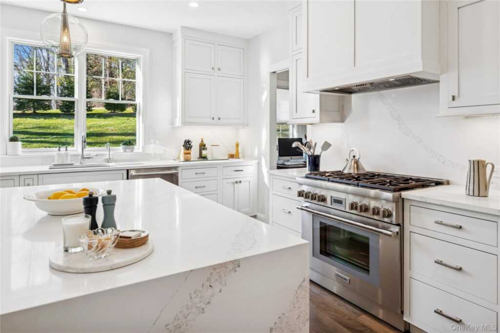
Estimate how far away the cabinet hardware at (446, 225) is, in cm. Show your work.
Edges: (434, 221), (462, 227)
Real size ~ 16.4 cm
Size in the image = sqrt((462 - 434)**2 + (227 - 221)**2) = 29 px
Focal length ~ 280 px
Depth = focal length * real size / size in the image = 280 * 16.4 / 29 = 158.3 cm
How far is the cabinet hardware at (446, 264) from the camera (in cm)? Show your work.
Edges: (434, 260), (462, 269)
Real size ~ 17.0 cm
Size in the image = sqrt((462 - 434)**2 + (269 - 260)**2) = 29 px
Depth = focal length * real size / size in the image = 280 * 17.0 / 29 = 164.1 cm
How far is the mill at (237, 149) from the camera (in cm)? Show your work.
Edges: (237, 141), (237, 158)
Real size ~ 29.0 cm
Size in the image = 158 - 141 = 17 px
Depth = focal length * real size / size in the image = 280 * 29.0 / 17 = 477.6 cm
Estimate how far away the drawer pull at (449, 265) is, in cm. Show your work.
Edges: (434, 260), (462, 269)
Real size ~ 17.1 cm
Size in the image = sqrt((462 - 434)**2 + (269 - 260)**2) = 29 px
Depth = focal length * real size / size in the image = 280 * 17.1 / 29 = 165.1 cm
